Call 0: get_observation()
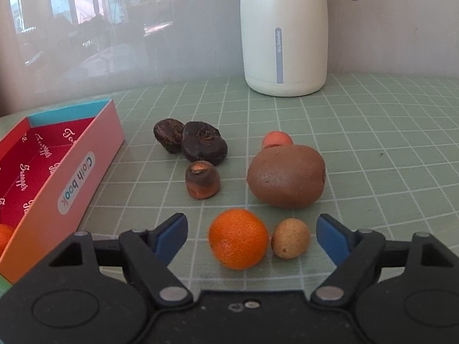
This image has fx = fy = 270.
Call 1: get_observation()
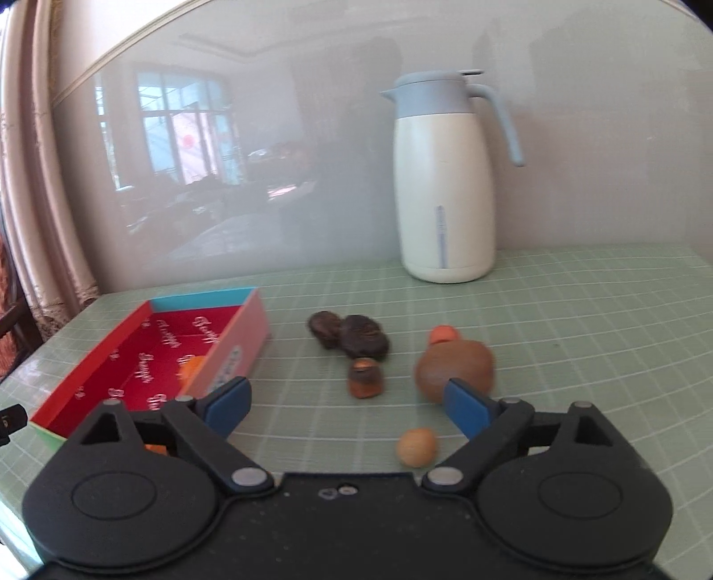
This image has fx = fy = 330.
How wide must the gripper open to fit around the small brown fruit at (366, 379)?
about 3 cm
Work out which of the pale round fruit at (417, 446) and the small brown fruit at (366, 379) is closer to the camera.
the pale round fruit
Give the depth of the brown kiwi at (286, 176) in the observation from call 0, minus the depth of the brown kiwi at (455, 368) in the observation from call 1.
-3 cm
